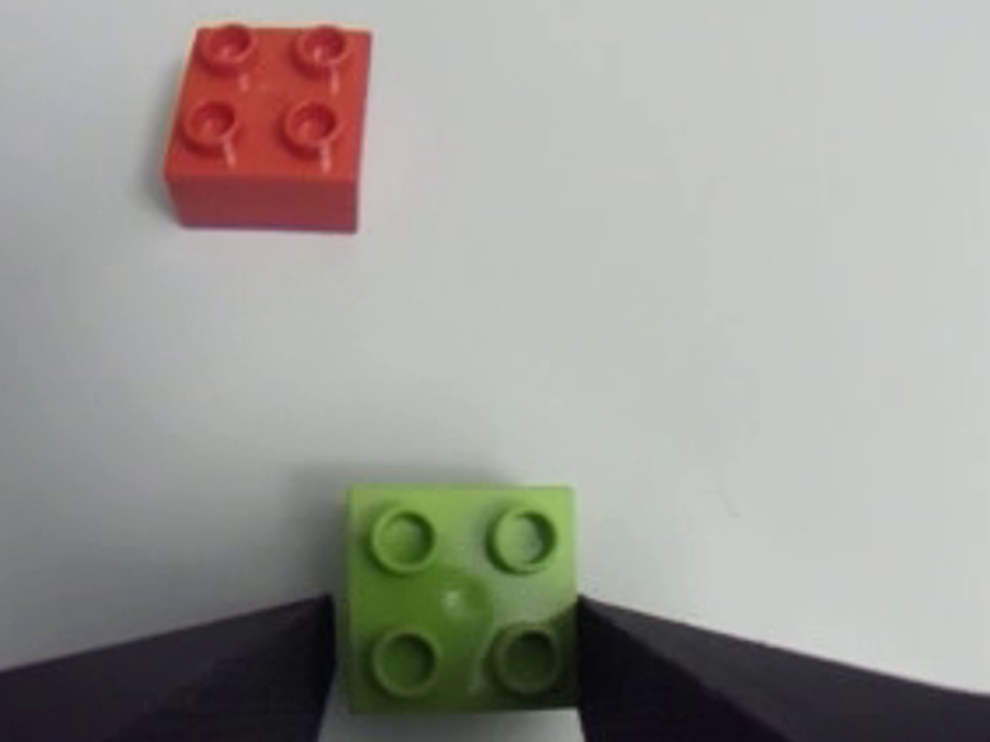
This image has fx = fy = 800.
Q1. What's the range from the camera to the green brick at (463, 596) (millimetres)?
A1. 99 mm

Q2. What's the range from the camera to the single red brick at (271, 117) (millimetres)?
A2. 118 mm

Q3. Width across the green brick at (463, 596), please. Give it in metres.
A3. 0.030 m

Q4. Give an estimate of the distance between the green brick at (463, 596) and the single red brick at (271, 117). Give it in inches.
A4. 3.1 in

